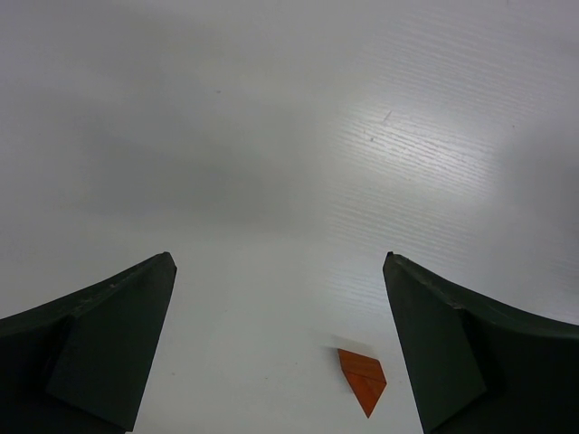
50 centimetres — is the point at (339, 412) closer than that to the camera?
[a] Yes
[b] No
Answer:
[a] Yes
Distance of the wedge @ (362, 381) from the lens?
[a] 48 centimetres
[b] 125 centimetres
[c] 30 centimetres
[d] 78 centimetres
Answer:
[c] 30 centimetres
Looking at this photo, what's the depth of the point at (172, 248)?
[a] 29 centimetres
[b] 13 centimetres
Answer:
[a] 29 centimetres
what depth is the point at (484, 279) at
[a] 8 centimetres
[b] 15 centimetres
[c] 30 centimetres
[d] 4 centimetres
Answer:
[c] 30 centimetres
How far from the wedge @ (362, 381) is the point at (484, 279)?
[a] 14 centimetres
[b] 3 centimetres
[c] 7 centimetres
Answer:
[a] 14 centimetres
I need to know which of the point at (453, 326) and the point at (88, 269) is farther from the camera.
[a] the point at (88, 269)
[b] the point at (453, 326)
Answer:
[a] the point at (88, 269)
